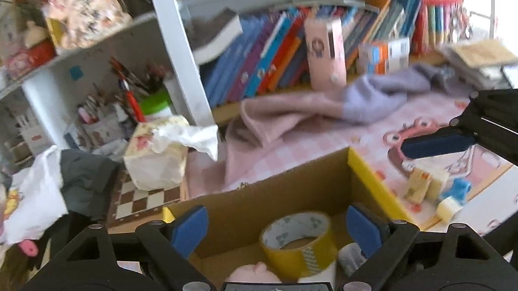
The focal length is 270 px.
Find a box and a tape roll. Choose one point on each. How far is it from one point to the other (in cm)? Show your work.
Box: at (327, 184), depth: about 34.0 cm
Tape roll: at (306, 260), depth: about 28.2 cm
Difference in the image plane: about 8.4 cm
Depth difference = 34.0 - 28.2 = 5.8 cm
Total distance = sqrt(difference in the image plane^2 + depth difference^2) = sqrt(8.4^2 + 5.8^2) = 10.2 cm
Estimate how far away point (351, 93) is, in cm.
53.5
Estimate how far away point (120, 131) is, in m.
0.66
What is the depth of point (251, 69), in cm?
62.5
